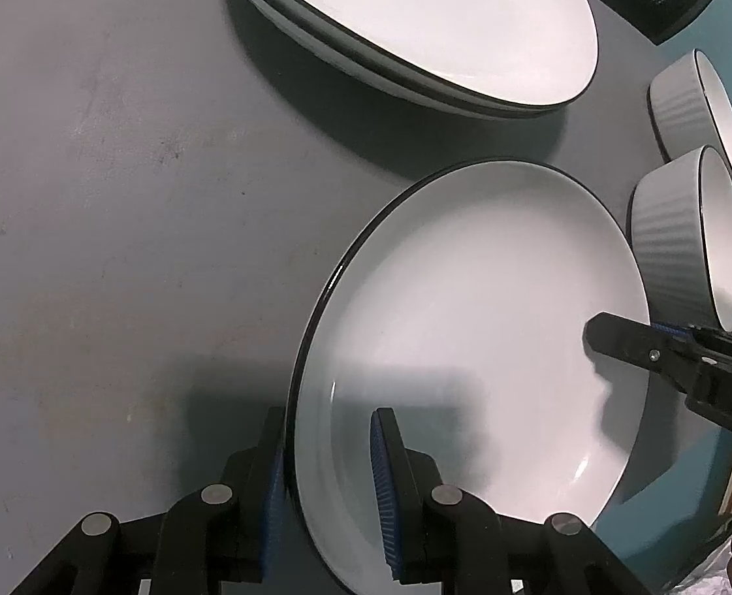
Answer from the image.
> Quick one: depth of the spot at pixel (x=70, y=471)?
92 mm.
> Quick one: depth of the spot at pixel (x=136, y=187)?
102 mm.
> Quick one: depth of the spot at pixel (x=374, y=362)?
125 mm.
